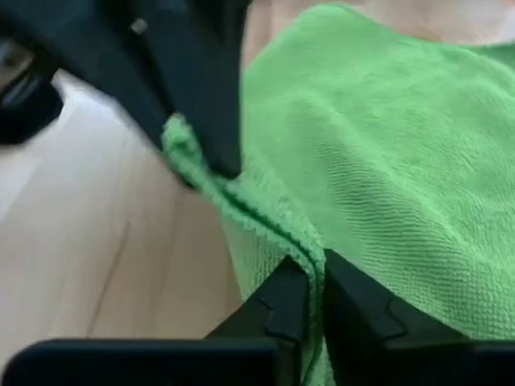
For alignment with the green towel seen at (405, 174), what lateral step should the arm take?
Looks like 54 mm right.
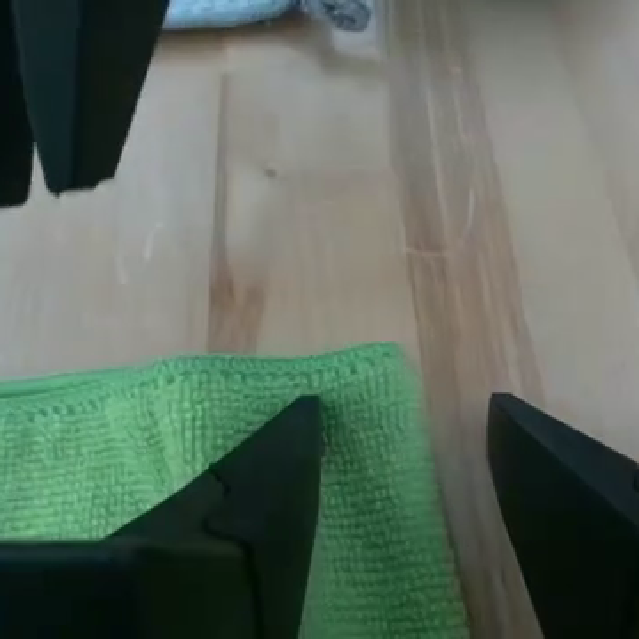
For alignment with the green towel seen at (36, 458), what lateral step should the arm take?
Looks like 75 mm left.
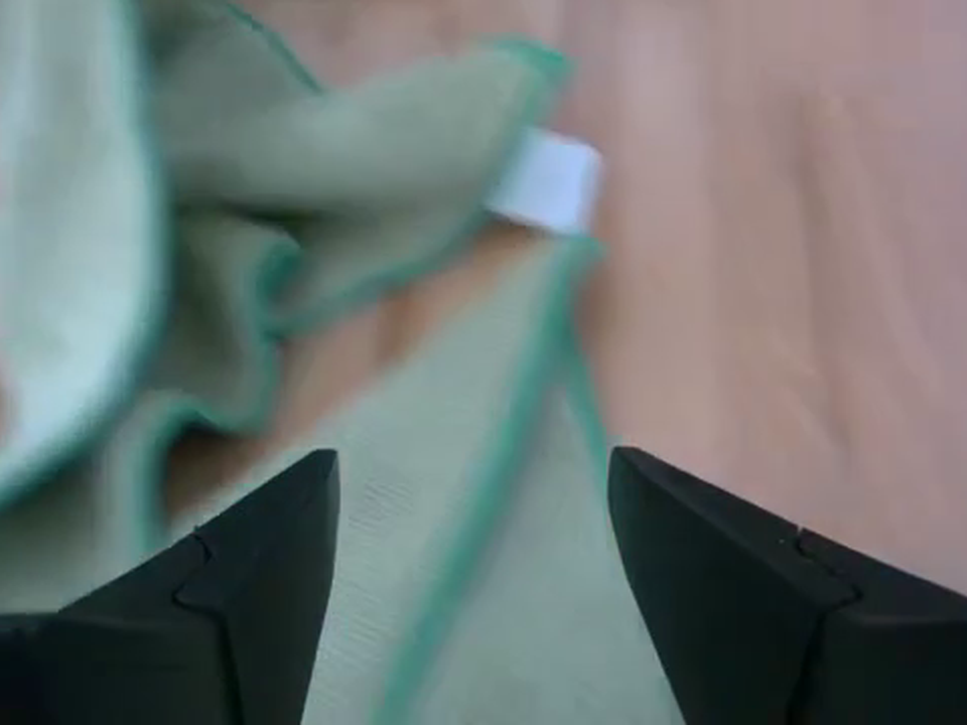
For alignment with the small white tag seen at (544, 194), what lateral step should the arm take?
Looks like 27 mm right.
